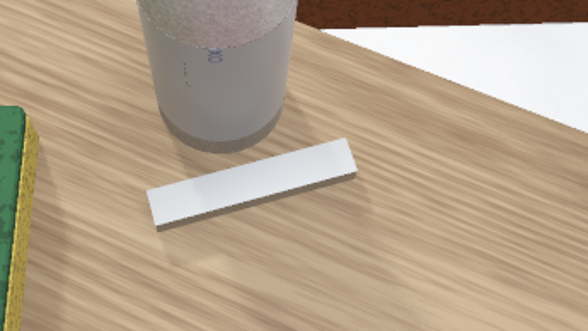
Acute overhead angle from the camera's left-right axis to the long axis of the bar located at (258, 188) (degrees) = 17
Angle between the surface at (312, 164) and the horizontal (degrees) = 0
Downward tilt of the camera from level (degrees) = 69
